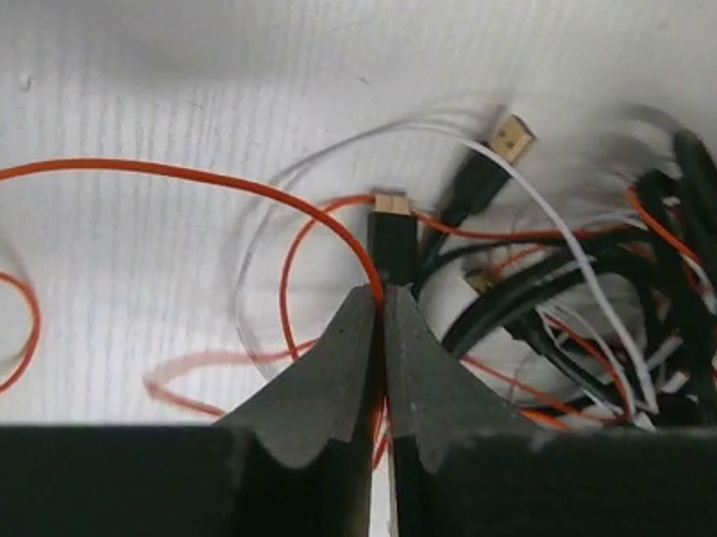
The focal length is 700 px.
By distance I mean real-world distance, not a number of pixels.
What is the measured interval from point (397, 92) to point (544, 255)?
0.08m

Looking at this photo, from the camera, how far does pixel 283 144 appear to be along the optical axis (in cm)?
20.5

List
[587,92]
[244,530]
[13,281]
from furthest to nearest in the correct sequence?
[587,92], [13,281], [244,530]

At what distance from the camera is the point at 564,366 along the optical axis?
0.845ft

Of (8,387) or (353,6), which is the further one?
(8,387)

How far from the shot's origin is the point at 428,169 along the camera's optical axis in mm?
224

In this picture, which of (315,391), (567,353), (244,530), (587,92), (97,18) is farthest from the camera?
(567,353)

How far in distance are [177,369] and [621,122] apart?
0.566ft

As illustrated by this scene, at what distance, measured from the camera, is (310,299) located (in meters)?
0.24

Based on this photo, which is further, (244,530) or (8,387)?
(8,387)

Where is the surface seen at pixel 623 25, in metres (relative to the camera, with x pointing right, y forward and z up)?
(0.085, 0.216, 0.078)

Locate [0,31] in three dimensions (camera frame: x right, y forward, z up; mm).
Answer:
(-86, 168, 57)

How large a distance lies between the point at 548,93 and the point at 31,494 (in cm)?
21.4

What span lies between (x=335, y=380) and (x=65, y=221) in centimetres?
13.3

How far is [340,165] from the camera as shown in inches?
8.42

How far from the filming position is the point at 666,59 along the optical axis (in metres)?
0.23

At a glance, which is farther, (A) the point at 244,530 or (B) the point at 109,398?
(B) the point at 109,398

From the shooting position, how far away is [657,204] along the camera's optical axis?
0.23 metres

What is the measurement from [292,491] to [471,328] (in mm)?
198

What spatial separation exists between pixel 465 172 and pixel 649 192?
0.07 metres

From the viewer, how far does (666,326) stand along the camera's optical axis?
0.26 metres

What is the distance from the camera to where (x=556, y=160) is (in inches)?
9.34

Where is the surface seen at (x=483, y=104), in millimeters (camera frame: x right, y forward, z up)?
(40, 217, 52)
